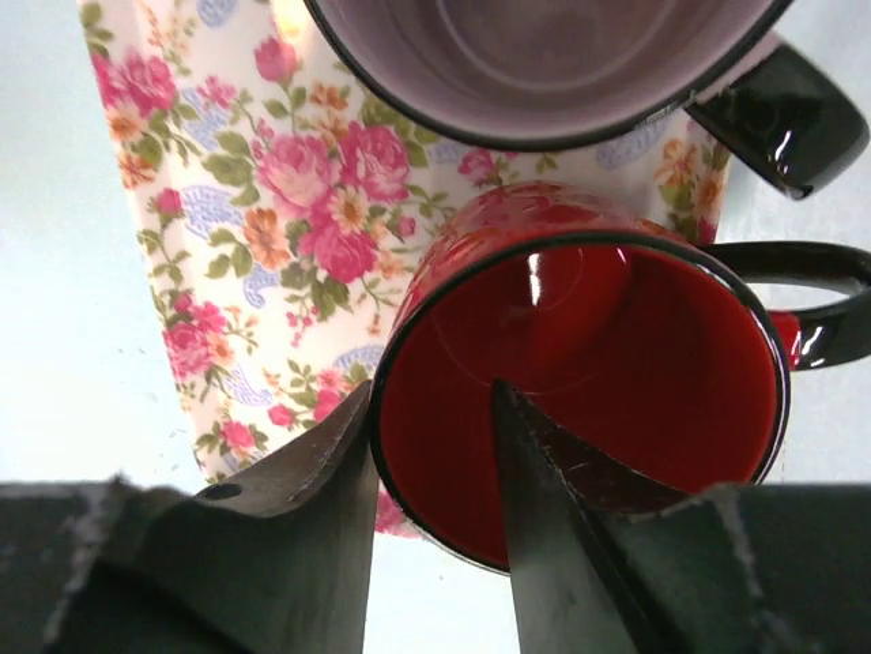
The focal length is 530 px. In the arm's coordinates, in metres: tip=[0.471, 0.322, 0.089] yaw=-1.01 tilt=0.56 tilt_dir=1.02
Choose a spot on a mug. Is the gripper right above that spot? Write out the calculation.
Mug: pixel (636, 333)
Going straight down, the gripper lands at: (437, 390)
Error right in the image ≈ 0.053 m
Error up in the image ≈ 0.009 m
Image right, in the arm's axes = (cos(yaw), sin(yaw)) = (cos(-1.01), sin(-1.01)) = (0.532, -0.847)
Image up, in the arm's axes = (-sin(yaw), cos(yaw)) = (0.847, 0.532)
Move = error right * image right + error up * image up = 0.053 * (0.532, -0.847) + 0.009 * (0.847, 0.532) = (0.036, -0.040) m
Goal = tip + move = (0.471, 0.322) + (0.036, -0.040) = (0.507, 0.282) m
Distance to move = sqrt(0.036^2 + (-0.040)^2) = 0.054 m
Lined up (within 0.02 m)? 0.054 >= 0.02, so no
